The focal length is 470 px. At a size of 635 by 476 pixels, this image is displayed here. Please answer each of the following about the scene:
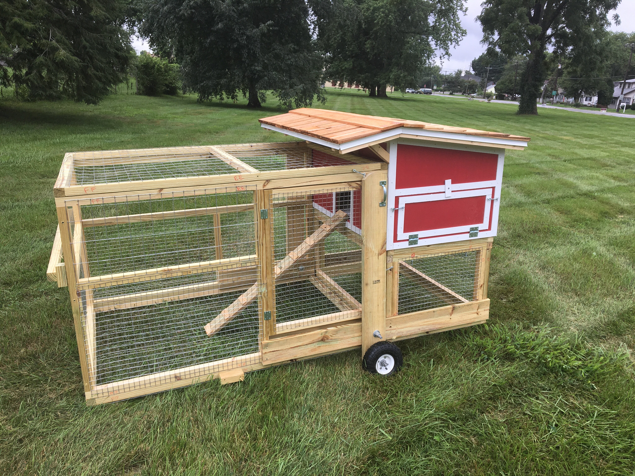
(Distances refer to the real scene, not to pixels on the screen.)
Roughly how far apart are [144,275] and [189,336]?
3.68 ft

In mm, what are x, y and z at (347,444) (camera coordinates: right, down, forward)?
(196, 1372, 3119)

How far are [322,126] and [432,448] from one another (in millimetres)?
2656

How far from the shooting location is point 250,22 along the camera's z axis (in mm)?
21141

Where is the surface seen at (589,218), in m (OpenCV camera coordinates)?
(4.60, -0.32, 7.96)

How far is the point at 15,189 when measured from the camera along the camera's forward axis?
8.04 m

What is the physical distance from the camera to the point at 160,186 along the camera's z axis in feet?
10.1

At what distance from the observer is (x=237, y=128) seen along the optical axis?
49.8 ft

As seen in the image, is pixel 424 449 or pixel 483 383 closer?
pixel 424 449

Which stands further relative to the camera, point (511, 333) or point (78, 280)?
point (511, 333)

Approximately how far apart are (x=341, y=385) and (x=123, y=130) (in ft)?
40.1

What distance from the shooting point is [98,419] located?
3246 millimetres

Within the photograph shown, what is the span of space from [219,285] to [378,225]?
2.13 meters

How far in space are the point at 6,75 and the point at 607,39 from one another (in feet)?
99.3

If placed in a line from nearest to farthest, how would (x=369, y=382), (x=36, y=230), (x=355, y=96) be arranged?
(x=369, y=382), (x=36, y=230), (x=355, y=96)

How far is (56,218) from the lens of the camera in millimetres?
7102

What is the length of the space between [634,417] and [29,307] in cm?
532

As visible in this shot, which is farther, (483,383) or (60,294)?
(60,294)

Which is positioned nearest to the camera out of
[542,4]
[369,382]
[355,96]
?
[369,382]

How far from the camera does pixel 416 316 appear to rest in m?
4.05

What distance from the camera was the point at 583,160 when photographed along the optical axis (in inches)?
507

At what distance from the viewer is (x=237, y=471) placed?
9.48 feet

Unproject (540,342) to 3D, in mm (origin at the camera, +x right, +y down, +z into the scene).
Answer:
(1969, 921, 4156)
